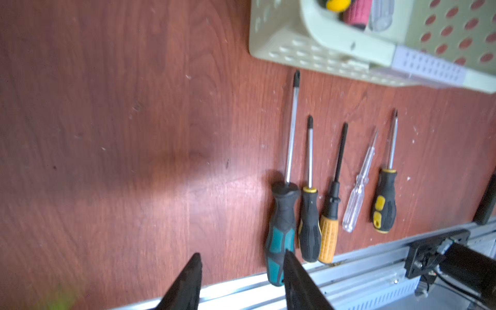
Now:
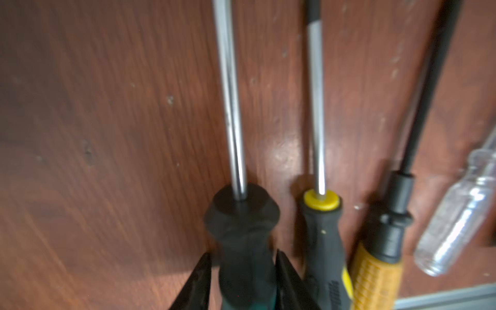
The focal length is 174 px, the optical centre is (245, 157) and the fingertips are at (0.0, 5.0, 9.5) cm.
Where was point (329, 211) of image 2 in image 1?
[313, 192]
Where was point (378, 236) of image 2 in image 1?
[329, 208]
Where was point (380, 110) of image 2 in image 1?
[327, 157]
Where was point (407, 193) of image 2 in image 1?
[337, 189]
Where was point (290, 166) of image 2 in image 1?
[299, 176]
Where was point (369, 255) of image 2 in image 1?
[326, 218]
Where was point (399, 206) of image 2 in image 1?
[335, 194]
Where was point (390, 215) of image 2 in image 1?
[333, 198]
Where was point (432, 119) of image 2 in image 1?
[343, 162]
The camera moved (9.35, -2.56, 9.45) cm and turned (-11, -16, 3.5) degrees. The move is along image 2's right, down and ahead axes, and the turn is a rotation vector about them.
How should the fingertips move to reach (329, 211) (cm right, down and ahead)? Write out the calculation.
Same point in image 1: (313, 192)
Lens distortion: small
Without the rotation = (313, 192) rotated by (11, 16, -3.5) degrees = (377, 154)
Parallax in y = 154 - 211 = -57 px
Pixels from centre = 154 - 157 = -3 px
Depth = (focal length * move down - pixels from centre * move ahead) / parallax = (174 * (-2.56) - (-3) * 9.45) / (-57) = (-445.44 - (-28.35)) / (-57) = -417.09 / (-57) = 7.3 cm
Right of the camera ≈ 3.6 cm
Down from the camera ≈ 2.1 cm
From the fingertips = (right, down, depth) - fingertips = (3.6, 2.1, 7.3) - (0.0, 5.0, 9.5) = (3.6, -2.9, -2.2) cm
Between the fingers? no
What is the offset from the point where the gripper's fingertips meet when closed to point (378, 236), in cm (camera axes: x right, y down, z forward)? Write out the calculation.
Same point in image 1: (329, 208)
Lens distortion: small
Without the rotation = (329, 208) rotated by (11, 16, -3.5) degrees = (398, 172)
Parallax in y = 172 - 236 = -64 px
Pixels from centre = 172 - 157 = 15 px
Depth = (focal length * move down - pixels from centre * move ahead) / parallax = (174 * (-2.56) - 15 * 9.45) / (-64) = (-445.44 - 141.75) / (-64) = -587.19 / (-64) = 9.2 cm
Right of the camera ≈ 7.1 cm
Down from the camera ≈ 3.9 cm
From the fingertips = (right, down, depth) - fingertips = (7.1, 3.9, 9.2) - (0.0, 5.0, 9.5) = (7.1, -1.1, -0.3) cm
Between the fingers? no
